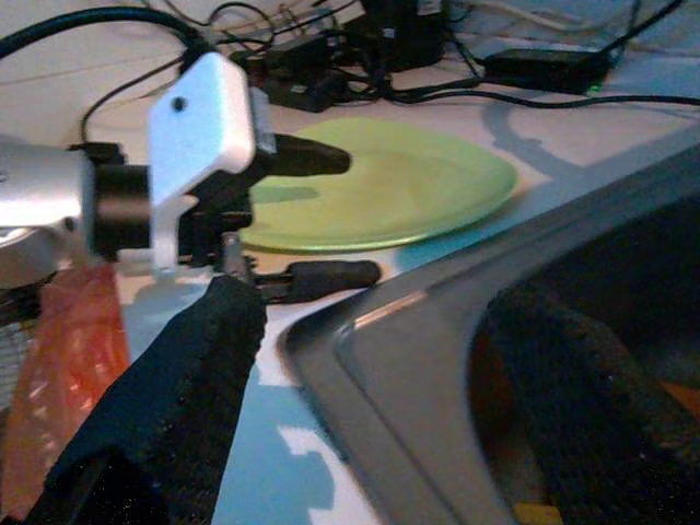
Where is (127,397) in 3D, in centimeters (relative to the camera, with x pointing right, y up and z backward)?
(-3.1, -2.0, -6.3)

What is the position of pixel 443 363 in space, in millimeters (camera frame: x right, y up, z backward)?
(44, -47, -196)

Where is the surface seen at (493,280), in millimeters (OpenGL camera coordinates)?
(81, -12, -238)

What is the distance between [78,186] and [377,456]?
16.2cm

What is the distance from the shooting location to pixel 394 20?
608 mm

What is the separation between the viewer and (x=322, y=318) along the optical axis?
22.3cm

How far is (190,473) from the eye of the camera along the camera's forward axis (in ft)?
0.212

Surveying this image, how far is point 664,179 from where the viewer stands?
0.307 meters

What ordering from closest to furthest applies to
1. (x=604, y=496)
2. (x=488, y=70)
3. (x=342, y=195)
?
(x=604, y=496), (x=342, y=195), (x=488, y=70)

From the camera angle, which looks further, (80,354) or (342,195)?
(80,354)

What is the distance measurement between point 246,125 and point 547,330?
4.84 inches

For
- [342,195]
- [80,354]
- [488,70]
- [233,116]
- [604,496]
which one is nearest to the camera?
[604,496]

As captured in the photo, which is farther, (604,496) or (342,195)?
(342,195)

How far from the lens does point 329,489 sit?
0.517 ft

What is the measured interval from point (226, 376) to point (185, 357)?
0.043ft

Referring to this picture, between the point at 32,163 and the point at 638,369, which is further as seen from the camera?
the point at 32,163

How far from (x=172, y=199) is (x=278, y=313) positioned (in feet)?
0.300

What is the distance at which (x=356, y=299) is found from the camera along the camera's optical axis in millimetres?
232

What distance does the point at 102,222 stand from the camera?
189mm

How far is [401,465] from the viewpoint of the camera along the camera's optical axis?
0.158 metres

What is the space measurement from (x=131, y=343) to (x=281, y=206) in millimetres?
142

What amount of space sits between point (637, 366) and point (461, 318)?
150 mm

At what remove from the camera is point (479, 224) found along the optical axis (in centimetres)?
28.5
